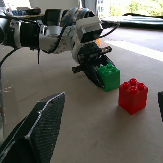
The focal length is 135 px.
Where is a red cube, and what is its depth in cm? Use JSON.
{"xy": [132, 95], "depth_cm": 18.5}
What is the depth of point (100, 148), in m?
0.16
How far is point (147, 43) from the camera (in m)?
0.47
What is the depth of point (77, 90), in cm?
26.5
